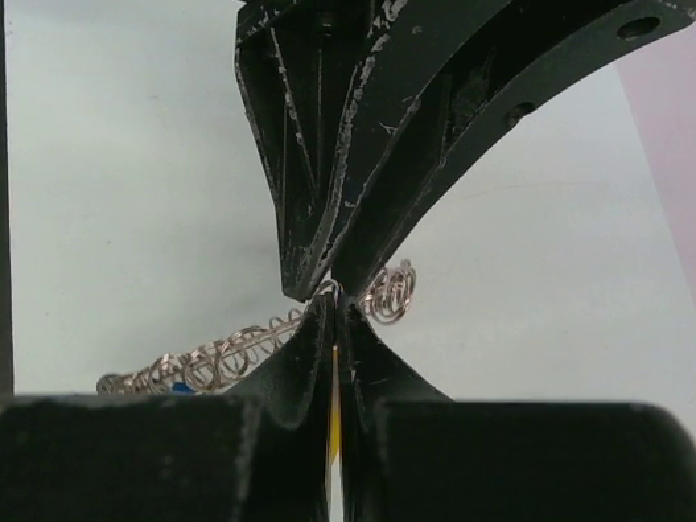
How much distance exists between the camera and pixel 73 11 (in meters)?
0.37

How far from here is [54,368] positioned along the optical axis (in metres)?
0.31

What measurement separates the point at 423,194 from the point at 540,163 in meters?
0.47

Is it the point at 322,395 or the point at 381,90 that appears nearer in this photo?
the point at 322,395

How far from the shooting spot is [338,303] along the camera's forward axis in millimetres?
134

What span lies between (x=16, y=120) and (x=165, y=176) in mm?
101

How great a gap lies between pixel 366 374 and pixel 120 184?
32.1cm

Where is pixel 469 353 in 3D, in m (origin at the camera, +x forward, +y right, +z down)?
(0.456, 0.106, 0.081)

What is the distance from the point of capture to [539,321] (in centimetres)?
50.5

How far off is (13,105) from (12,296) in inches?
5.12

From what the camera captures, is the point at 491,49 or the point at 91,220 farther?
the point at 91,220

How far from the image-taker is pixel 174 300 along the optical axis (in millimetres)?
354

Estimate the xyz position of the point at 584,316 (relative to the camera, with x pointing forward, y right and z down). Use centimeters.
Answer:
(53.4, 24.3, 5.7)

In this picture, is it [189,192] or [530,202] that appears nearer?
[189,192]

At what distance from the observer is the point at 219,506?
31 millimetres

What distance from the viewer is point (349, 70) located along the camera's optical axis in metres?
0.13

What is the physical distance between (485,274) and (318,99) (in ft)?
1.26

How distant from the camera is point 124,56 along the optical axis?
37.8cm

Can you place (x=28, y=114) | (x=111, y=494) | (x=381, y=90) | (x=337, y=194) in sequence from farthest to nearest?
(x=28, y=114)
(x=337, y=194)
(x=381, y=90)
(x=111, y=494)

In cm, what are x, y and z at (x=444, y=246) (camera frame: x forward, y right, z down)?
(47.4, 8.8, -1.4)

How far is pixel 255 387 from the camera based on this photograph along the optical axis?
0.08 metres

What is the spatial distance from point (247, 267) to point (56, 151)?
15.2 centimetres

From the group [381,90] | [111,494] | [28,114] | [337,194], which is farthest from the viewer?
[28,114]
